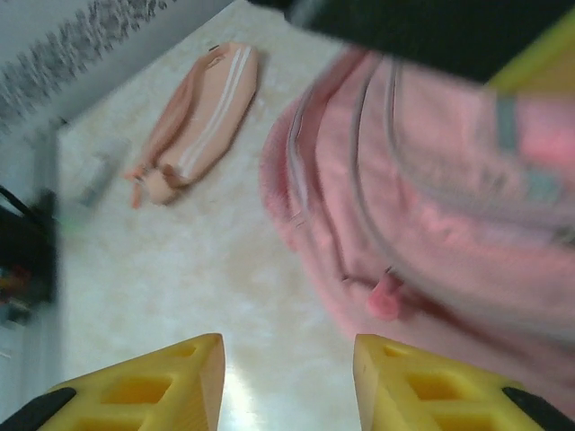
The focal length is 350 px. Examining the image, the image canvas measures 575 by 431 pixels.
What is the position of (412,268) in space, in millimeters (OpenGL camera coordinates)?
(55, -21, -154)

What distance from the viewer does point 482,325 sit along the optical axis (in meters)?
0.139

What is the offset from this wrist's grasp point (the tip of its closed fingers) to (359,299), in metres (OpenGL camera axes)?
(0.032, -0.001, -0.068)

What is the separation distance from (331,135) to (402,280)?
0.123m

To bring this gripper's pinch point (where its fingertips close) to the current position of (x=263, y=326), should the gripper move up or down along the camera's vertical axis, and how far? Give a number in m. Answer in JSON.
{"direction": "down", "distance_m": 0.044}

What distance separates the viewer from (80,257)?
40.0 centimetres

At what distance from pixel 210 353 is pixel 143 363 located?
1.4cm

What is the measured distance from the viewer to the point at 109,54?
2.014 ft

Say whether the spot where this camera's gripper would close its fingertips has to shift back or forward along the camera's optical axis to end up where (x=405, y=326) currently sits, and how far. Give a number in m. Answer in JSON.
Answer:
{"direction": "forward", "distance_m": 0.061}

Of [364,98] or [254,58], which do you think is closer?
[364,98]

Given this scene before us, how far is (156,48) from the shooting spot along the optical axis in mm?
636

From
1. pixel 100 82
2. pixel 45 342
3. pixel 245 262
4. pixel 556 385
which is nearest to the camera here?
pixel 556 385

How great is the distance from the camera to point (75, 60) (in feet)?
1.965

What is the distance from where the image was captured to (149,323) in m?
0.308

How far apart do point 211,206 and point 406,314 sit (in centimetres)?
24.1

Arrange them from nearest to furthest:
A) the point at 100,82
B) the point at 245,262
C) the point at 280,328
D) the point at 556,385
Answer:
the point at 556,385 → the point at 280,328 → the point at 245,262 → the point at 100,82

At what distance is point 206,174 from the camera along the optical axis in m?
0.382

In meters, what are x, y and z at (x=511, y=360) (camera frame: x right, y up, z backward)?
(0.087, -0.055, -0.135)

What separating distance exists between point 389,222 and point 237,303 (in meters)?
0.159

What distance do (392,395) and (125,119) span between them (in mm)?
567

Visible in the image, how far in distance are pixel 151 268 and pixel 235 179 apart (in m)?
0.120

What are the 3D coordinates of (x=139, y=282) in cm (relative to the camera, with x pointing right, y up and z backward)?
(-14.3, -6.1, -33.9)

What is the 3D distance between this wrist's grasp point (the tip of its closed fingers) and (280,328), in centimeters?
16.9

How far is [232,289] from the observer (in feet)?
0.955

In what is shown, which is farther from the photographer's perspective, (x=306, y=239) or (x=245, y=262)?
(x=245, y=262)

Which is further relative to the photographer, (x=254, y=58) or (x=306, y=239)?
(x=254, y=58)

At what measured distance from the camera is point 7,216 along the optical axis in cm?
39.8
